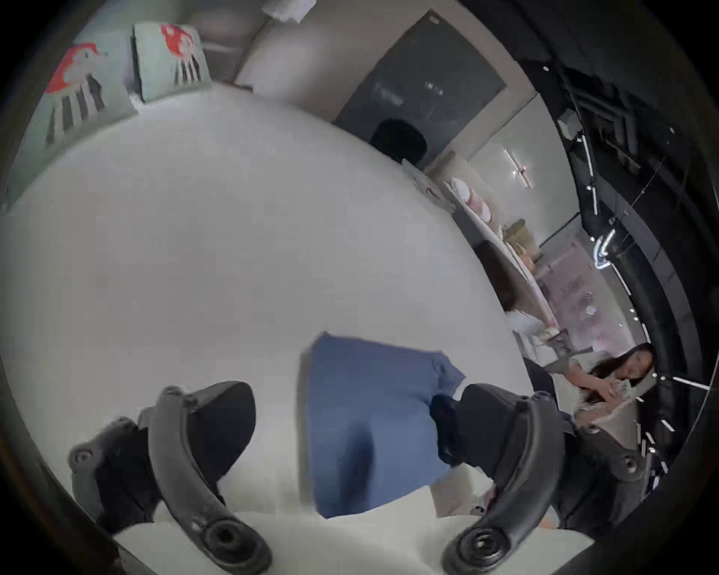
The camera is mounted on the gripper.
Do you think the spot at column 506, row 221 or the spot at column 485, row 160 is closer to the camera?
The spot at column 485, row 160.
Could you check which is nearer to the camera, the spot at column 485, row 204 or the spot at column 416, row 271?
The spot at column 416, row 271.
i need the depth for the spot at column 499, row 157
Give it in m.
2.46 m.
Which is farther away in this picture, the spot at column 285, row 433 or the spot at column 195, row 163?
The spot at column 195, row 163.
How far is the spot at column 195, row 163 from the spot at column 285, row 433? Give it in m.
0.41 m.
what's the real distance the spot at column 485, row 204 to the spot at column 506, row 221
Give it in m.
1.33 m.
